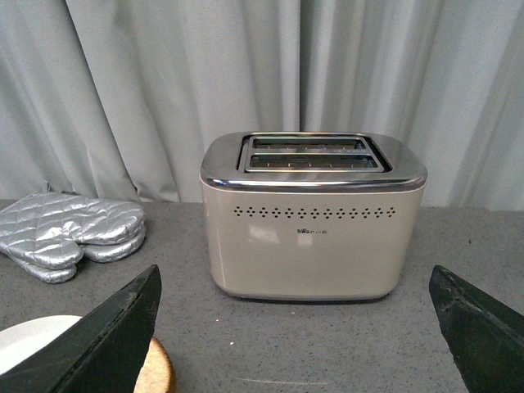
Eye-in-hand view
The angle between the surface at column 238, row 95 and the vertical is 4°.
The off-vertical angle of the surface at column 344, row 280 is 1°.
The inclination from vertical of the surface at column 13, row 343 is 57°.
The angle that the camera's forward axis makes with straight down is 60°.
